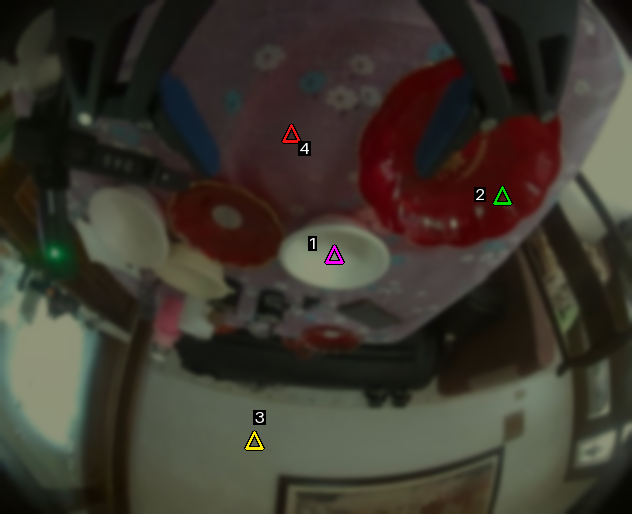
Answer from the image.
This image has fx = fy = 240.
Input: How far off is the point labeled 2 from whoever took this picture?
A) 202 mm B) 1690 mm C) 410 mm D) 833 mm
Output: A)
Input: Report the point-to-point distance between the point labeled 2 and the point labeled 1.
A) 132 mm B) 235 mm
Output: B)
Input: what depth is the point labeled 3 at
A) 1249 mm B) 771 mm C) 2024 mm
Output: A)
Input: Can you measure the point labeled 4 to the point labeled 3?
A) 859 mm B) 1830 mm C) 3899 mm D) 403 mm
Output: B)
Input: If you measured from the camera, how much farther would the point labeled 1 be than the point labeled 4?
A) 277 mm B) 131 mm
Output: B)
